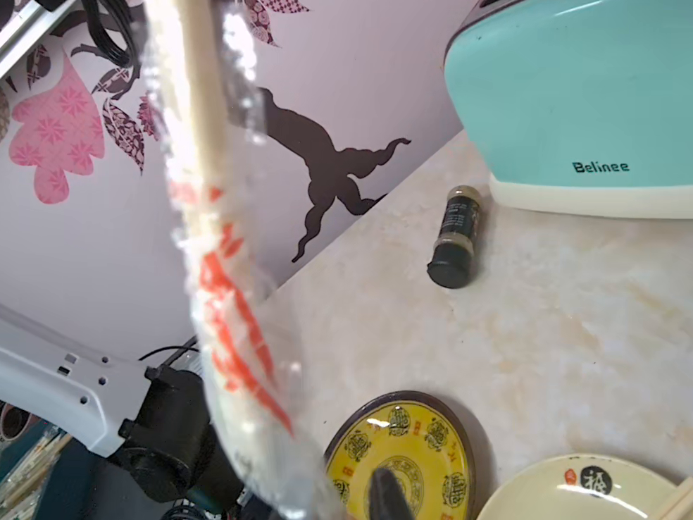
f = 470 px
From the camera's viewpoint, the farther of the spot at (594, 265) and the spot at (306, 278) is the spot at (306, 278).
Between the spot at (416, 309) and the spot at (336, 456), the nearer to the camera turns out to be the spot at (336, 456).
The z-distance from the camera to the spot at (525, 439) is 35 centimeters.
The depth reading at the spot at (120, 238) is 68 centimeters.
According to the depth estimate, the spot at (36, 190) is 62 centimeters from the camera.
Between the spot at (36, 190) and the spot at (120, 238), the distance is 12 centimeters.
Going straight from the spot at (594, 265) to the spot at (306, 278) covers 38 centimeters.
